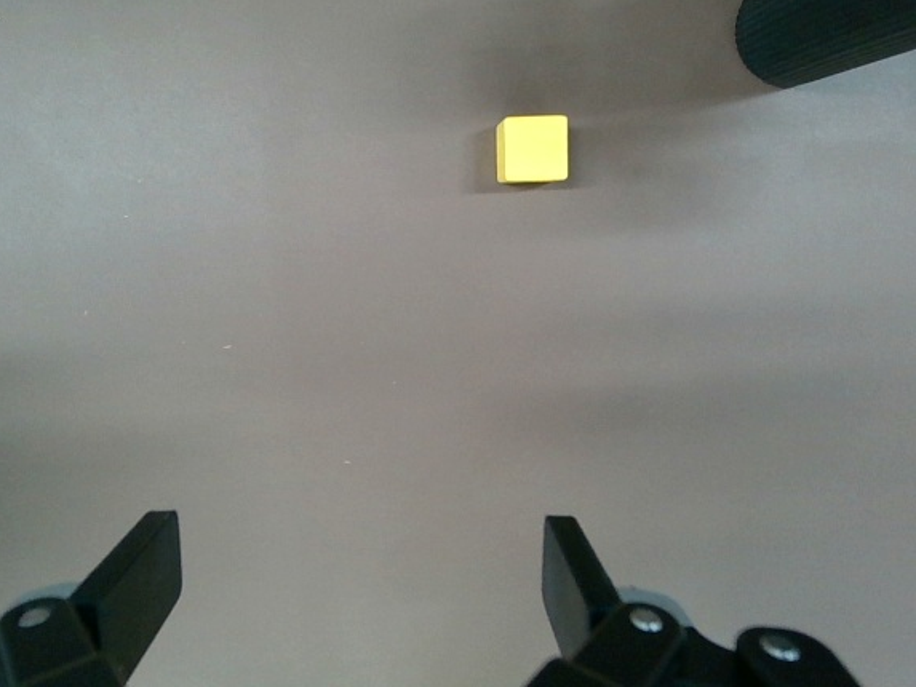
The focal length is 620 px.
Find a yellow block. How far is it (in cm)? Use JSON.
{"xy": [529, 142], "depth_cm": 47.8}
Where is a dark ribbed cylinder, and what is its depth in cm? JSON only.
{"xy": [832, 11], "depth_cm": 39.9}
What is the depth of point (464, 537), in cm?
59.0
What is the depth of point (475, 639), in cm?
60.7
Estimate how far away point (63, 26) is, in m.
0.52
